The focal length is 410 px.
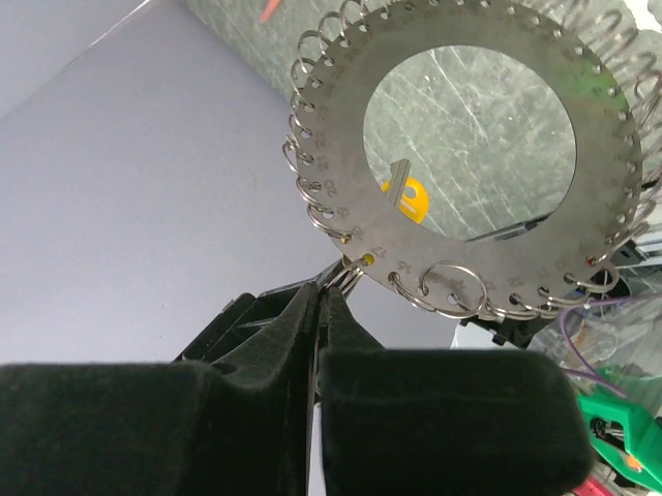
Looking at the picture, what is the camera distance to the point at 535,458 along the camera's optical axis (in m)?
0.029

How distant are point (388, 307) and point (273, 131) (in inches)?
15.72

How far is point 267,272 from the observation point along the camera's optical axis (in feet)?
2.417

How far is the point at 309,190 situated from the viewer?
168 mm

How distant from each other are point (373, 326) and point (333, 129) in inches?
24.63

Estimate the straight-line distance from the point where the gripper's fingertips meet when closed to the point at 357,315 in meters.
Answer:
0.619

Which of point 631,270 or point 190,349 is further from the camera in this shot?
point 631,270

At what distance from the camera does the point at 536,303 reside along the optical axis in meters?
0.150

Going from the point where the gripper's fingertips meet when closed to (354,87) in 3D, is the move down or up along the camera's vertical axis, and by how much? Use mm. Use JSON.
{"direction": "up", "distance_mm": 83}

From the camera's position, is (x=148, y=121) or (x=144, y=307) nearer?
(x=144, y=307)

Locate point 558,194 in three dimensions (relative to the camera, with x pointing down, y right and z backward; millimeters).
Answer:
(-56, 243, -447)

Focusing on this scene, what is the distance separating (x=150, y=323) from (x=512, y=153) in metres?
0.614

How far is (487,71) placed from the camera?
38.7 centimetres

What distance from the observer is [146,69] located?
2.463 ft

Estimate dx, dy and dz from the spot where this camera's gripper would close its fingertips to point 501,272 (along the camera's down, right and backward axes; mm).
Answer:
(-6, 66, -6)

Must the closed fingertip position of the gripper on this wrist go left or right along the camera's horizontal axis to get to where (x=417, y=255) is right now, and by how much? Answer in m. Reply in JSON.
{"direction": "right", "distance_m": 0.035}

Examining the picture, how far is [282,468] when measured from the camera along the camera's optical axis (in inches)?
2.53

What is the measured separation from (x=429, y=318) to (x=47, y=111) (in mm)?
789

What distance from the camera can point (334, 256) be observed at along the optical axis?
30.05 inches

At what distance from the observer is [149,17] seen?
767mm

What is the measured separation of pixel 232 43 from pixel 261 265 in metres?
0.402

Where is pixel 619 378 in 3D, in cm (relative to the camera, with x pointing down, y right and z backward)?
(24.2, 50.8, -72.9)

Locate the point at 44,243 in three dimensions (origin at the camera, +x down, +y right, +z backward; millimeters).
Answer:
(-3, -495, -678)

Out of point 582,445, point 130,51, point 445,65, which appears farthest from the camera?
point 130,51

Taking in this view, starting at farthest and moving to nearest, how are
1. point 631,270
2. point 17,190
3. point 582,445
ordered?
point 17,190 → point 631,270 → point 582,445

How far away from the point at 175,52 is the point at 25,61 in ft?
0.781
